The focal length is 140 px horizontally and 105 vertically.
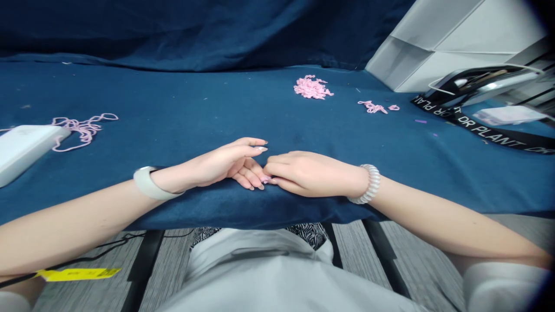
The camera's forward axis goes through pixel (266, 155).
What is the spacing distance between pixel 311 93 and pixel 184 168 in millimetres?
425

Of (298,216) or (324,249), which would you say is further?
(324,249)

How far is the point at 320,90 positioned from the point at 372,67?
0.329 meters

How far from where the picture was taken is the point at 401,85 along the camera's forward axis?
1.403ft

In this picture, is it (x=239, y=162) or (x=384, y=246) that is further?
(x=384, y=246)

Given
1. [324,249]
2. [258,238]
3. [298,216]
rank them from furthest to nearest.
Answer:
[324,249]
[258,238]
[298,216]

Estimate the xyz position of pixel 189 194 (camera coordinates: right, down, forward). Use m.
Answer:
(-0.115, 0.078, 0.204)

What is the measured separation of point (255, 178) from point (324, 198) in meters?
0.109

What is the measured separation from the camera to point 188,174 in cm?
14.5

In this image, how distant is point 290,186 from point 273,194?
0.135 feet

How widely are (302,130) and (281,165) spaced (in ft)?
0.559

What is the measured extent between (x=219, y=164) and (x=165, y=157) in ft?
0.554

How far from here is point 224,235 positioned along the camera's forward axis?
1.005 ft

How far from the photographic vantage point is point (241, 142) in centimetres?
20.2

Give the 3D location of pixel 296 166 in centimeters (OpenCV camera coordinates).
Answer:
(3.7, 1.8, 16.7)

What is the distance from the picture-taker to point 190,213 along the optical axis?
0.614 ft

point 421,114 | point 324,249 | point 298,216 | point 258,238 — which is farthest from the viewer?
point 421,114

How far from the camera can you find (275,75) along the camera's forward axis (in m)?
0.498

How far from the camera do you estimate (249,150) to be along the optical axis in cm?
15.9

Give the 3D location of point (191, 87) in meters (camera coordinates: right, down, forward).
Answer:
(-0.223, -0.268, 0.404)

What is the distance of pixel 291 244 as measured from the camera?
0.909ft

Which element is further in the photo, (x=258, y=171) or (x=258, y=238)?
(x=258, y=238)

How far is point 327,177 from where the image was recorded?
0.160 meters
